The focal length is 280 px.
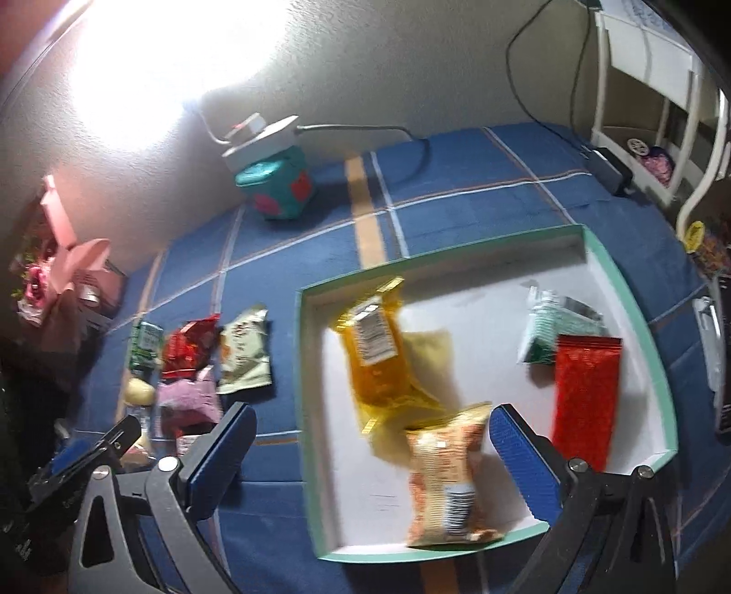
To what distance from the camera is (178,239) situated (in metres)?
0.453

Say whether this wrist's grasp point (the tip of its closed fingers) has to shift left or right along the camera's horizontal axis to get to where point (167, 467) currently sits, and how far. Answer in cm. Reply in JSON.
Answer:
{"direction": "left", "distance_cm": 6.0}

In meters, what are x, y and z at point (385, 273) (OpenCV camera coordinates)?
(0.014, -0.042, 0.247)

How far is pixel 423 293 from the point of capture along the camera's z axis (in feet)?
0.823

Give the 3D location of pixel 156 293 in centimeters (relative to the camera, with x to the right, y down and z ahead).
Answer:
(-38.6, -5.2, 39.8)

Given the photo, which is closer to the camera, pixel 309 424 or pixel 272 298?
pixel 309 424

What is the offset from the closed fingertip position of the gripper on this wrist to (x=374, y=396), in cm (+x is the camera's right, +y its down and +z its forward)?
(0.2, 1.5, 5.9)

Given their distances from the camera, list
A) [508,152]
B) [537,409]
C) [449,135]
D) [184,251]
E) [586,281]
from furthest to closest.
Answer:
[184,251], [449,135], [508,152], [586,281], [537,409]

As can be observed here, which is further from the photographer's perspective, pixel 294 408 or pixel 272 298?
pixel 272 298

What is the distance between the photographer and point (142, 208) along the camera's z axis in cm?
36.6

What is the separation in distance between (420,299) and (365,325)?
2.98 inches

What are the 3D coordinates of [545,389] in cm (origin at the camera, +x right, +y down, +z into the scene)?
(13.7, 5.3, 18.5)

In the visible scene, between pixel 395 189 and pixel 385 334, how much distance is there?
9.05 inches

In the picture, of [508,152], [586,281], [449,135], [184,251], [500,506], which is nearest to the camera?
[500,506]

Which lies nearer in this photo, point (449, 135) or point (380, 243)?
point (380, 243)

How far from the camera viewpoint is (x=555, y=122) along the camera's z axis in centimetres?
33.8

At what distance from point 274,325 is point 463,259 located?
0.651ft

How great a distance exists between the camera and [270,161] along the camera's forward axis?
29.9 centimetres

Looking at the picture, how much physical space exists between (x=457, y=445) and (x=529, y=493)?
0.281 ft

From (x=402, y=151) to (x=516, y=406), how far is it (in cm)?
38.2

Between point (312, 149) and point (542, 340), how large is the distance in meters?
0.417

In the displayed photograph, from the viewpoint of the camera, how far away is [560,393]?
15.7cm

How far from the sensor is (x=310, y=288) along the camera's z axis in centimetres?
25.2

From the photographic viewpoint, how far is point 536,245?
227 millimetres

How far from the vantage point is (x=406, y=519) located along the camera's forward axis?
17.0 centimetres

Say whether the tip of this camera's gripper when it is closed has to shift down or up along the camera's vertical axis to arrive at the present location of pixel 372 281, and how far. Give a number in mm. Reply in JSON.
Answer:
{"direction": "up", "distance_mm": 73}

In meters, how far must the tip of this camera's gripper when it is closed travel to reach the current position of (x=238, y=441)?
0.065
